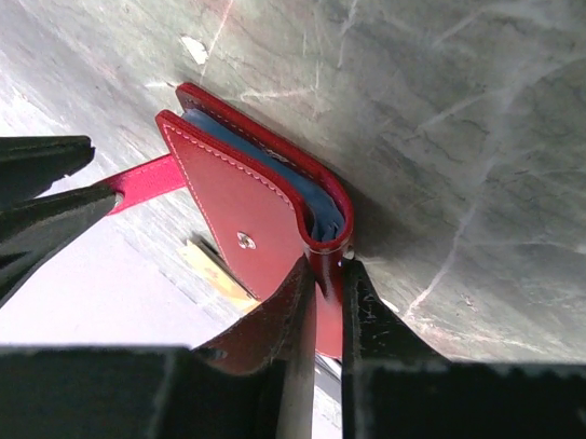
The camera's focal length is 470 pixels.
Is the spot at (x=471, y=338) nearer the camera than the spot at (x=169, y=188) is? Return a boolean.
True
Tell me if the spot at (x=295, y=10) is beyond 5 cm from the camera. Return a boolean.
True
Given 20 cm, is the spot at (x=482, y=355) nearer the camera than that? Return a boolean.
True
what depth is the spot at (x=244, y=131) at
It's roughly 14 cm from the lens.
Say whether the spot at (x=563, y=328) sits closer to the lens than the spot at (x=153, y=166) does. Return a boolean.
True
